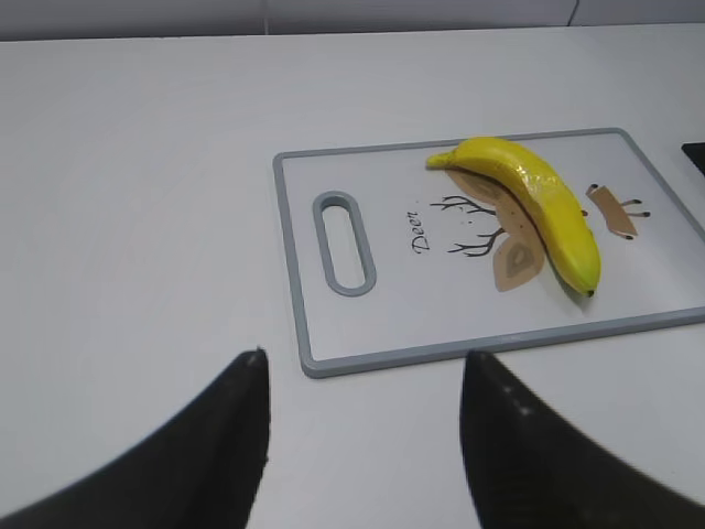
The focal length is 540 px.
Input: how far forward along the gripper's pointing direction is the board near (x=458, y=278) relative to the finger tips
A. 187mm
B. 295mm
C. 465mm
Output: B
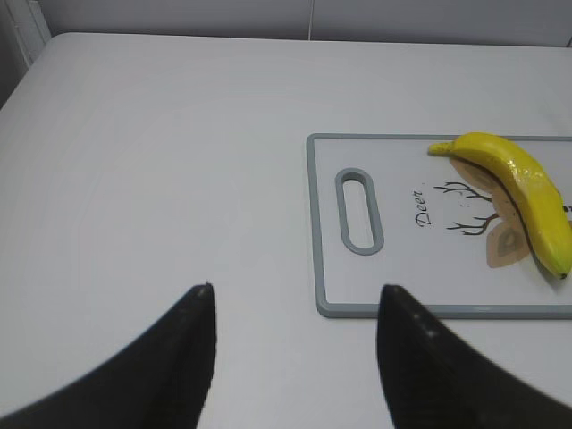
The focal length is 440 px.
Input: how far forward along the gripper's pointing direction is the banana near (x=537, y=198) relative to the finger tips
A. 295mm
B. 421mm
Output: A
